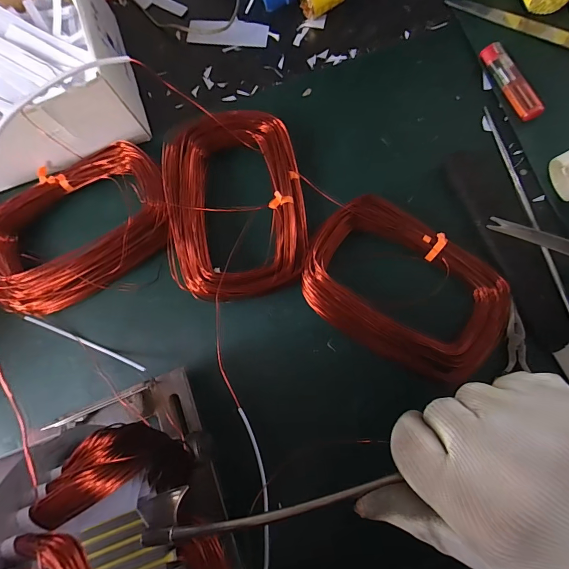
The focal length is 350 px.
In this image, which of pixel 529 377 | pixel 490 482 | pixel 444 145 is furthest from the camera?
pixel 444 145

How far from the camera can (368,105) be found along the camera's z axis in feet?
1.160

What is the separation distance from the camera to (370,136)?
0.346m

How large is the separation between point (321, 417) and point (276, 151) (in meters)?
0.247

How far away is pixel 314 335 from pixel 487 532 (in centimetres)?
19.8

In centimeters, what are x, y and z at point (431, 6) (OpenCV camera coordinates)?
(16.3, -30.5, 37.2)

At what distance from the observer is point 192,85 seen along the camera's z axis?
0.386m

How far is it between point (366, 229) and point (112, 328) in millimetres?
251

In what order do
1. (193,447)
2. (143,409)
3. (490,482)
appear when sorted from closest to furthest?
1. (490,482)
2. (193,447)
3. (143,409)

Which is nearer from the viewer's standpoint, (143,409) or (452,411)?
(452,411)

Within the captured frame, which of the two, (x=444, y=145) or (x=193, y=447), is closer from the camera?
(x=193, y=447)

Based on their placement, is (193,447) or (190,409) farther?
(190,409)

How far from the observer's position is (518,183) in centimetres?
31.0

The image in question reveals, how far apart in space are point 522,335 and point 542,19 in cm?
34.1

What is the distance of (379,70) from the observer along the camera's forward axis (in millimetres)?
362

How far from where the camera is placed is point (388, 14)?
37.7cm

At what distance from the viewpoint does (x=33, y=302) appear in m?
0.343

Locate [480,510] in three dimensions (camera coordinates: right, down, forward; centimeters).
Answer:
(7.9, 9.1, 13.0)

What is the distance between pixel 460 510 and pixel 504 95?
0.372 metres

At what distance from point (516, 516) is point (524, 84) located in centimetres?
37.5

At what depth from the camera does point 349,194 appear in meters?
0.339

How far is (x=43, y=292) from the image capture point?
1.126ft

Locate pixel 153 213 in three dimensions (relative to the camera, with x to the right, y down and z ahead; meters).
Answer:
(-0.115, -0.064, 0.328)
